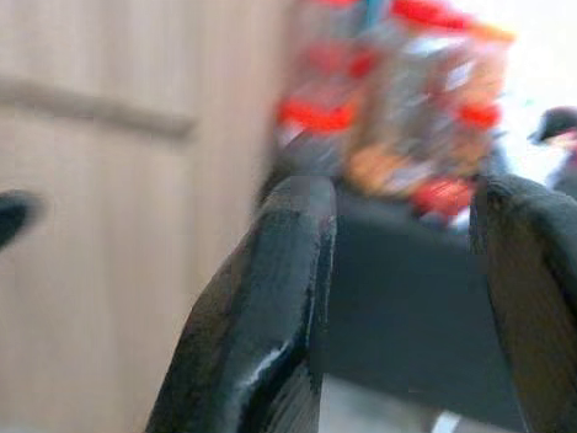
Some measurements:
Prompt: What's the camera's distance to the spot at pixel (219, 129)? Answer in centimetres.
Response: About 41.7 centimetres

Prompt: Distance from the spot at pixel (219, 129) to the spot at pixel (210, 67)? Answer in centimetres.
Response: About 6.1 centimetres

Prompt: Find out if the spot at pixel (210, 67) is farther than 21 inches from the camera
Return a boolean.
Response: False

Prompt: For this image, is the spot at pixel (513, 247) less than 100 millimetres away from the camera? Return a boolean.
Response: True

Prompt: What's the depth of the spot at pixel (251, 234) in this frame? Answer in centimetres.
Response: About 7.2 centimetres

